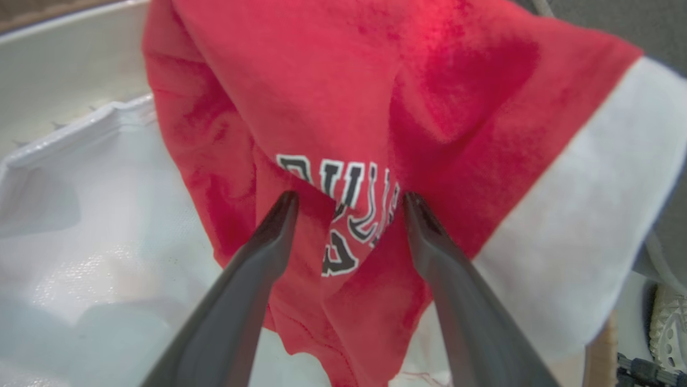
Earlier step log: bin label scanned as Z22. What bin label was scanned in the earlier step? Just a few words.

Bin label Z22

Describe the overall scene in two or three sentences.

A red piece of fabric with black and white lettering and a white section at one side hangs in front of the camera, between two dark gripper fingers. Below it is a container with a white lining and a brownish rim. A grey surface shows outside the container at the upper right.

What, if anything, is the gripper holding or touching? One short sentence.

Red fabric with lettering is between the fingers, but it's not clear whether they are gripping it.

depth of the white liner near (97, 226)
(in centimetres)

12.3

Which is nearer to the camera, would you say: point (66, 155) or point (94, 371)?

point (66, 155)

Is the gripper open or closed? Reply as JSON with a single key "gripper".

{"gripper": "open"}

